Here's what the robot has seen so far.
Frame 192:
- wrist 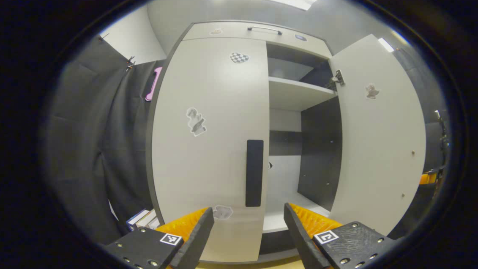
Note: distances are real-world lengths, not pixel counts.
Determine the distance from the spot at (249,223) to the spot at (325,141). Roughly 0.402 m.
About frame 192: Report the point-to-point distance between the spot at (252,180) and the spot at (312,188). Roughly 0.401 m.
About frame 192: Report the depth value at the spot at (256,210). Roughly 0.263 m.
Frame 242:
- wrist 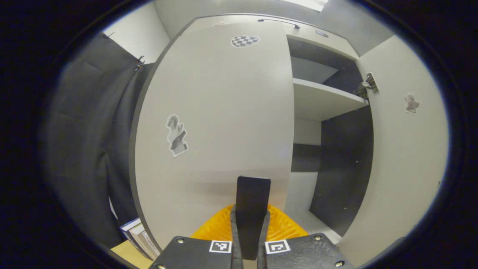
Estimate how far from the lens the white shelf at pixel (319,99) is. Roughly 0.285 m.
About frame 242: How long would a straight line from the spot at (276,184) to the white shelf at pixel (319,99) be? Roughly 0.265 m.
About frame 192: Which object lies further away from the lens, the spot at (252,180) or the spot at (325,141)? The spot at (325,141).
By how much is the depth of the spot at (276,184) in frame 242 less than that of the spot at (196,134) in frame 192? 0.116 m.
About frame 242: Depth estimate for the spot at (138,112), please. Roughly 0.177 m.
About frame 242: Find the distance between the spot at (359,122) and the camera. Roughly 0.268 m.
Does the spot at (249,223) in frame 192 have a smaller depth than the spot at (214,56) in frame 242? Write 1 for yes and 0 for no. 0
